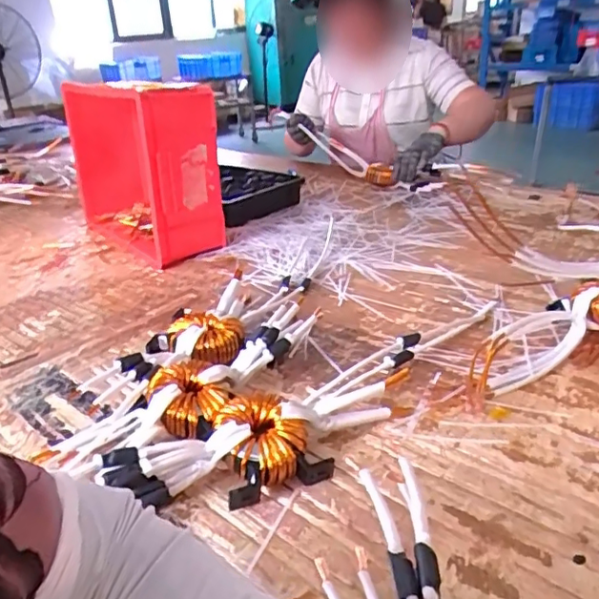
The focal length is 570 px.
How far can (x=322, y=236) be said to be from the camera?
1.055m

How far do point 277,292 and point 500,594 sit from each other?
1.785ft

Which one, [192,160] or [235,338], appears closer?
[235,338]

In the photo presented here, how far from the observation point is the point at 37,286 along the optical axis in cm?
97.6

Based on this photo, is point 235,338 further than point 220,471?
Yes

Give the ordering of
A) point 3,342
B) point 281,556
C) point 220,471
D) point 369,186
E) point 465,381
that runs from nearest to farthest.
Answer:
point 281,556
point 220,471
point 465,381
point 3,342
point 369,186

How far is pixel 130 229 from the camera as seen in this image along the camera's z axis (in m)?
1.166

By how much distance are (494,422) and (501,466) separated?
0.210 ft

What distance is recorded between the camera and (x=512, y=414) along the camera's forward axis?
599 mm

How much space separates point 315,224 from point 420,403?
57.9cm

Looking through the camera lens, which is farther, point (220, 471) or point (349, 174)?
point (349, 174)

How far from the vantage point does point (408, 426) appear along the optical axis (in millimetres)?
593

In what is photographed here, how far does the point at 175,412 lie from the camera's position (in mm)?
575

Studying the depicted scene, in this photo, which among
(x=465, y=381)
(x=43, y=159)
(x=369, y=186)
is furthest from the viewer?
(x=43, y=159)

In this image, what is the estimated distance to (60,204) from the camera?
141.4 centimetres

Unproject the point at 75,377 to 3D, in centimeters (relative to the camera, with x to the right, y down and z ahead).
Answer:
(-28.0, 9.7, 71.7)

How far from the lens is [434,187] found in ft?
4.112

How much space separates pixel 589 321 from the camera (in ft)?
2.321

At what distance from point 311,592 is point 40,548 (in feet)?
0.750

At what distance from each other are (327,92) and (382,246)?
29.01 inches

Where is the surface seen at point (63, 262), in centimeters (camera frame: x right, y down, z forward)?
(-44.8, -7.0, 108.6)

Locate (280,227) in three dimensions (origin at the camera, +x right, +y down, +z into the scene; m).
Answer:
(-0.038, -0.146, 1.159)

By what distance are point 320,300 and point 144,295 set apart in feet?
0.949
